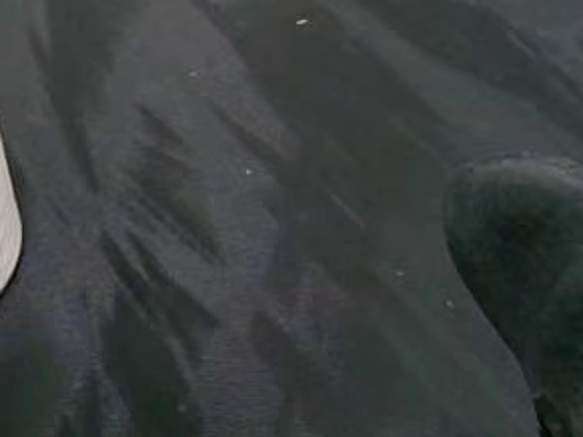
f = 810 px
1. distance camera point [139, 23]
It's roughly 233 millimeters from the lens.
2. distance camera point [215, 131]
It's roughly 196 millimeters from the lens.
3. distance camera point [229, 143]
It's roughly 193 millimeters from the lens.
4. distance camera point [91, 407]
It's roughly 140 millimeters from the lens.
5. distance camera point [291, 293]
It's roughly 161 millimeters from the lens.
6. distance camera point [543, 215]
It's roughly 88 millimeters from the lens.
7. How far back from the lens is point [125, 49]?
It's 223 millimeters away.
